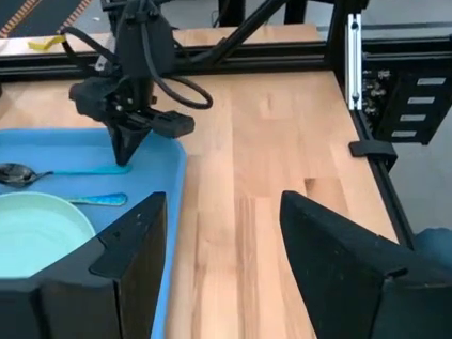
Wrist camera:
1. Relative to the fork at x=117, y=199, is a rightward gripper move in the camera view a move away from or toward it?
away from
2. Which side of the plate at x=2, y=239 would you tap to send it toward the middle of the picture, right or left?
left
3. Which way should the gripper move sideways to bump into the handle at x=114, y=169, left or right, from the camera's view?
left
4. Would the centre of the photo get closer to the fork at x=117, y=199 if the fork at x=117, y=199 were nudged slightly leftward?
no
